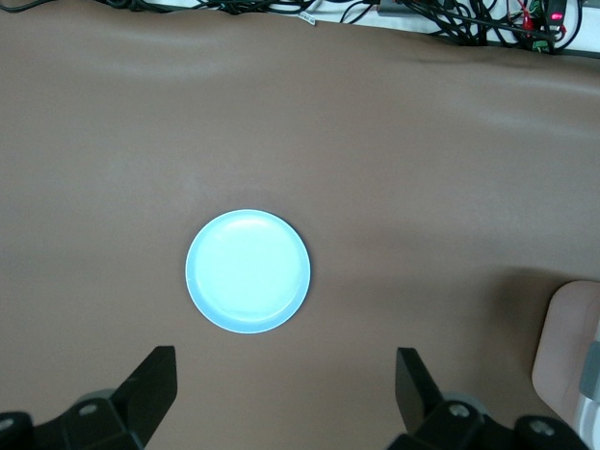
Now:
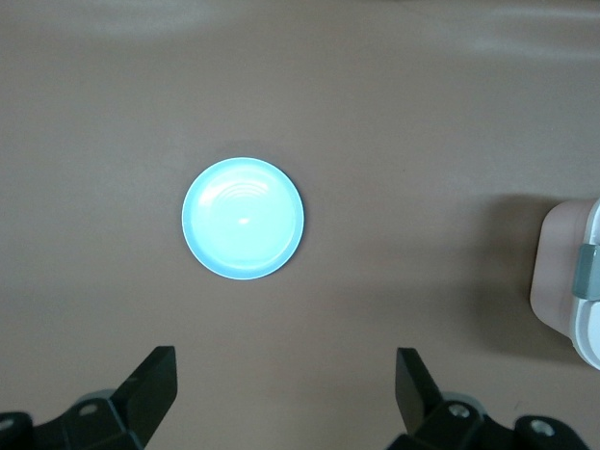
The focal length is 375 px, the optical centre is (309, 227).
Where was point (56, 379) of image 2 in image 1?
[44, 415]
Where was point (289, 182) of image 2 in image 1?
[297, 237]
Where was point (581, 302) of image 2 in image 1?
[587, 401]
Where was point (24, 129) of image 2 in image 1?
[33, 160]
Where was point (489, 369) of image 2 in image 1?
hidden
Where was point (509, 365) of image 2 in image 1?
hidden
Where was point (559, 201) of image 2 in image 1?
[571, 279]
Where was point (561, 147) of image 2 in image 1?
[577, 224]
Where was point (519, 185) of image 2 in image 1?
[530, 258]
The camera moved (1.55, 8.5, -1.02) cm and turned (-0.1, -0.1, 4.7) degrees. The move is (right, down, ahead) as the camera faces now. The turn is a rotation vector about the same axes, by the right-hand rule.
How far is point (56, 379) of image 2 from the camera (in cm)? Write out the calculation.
Same point in image 1: (44, 415)
Lens distortion: small
With the camera's turn undone = (44, 415) rotated by (0.1, 0.1, -4.7) degrees = (61, 435)
Disparity in y = 435 − 379 = 56 px
Pixels from centre = 435 − 227 = 208 px
Depth = (focal length × move down − pixels from centre × move ahead) / disparity = (375 × 8.5 − 208 × (-1.02)) / 56 = (3187.5 − (-212.16)) / 56 = 3399.66 / 56 = 60.7 cm
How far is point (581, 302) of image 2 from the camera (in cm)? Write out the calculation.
Same point in image 1: (587, 401)
Lens distortion: small
With the camera's turn undone = (587, 401) rotated by (0.1, 0.1, -4.7) degrees = (601, 377)
Disparity in y = 377 − 302 = 75 px
Pixels from centre = 377 − 227 = 150 px
Depth = (focal length × move down − pixels from centre × move ahead) / disparity = (375 × 8.5 − 150 × (-1.02)) / 75 = (3187.5 − (-153)) / 75 = 3340.5 / 75 = 44.5 cm
